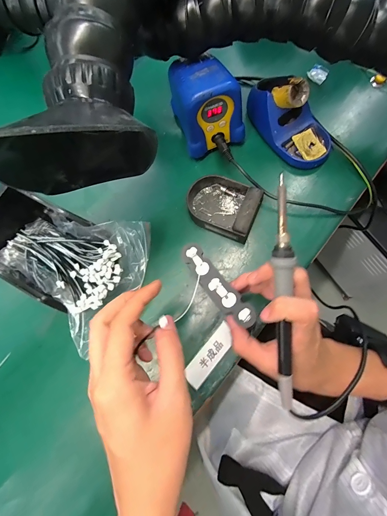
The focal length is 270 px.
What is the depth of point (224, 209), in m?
0.364
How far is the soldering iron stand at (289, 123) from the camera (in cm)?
40.3
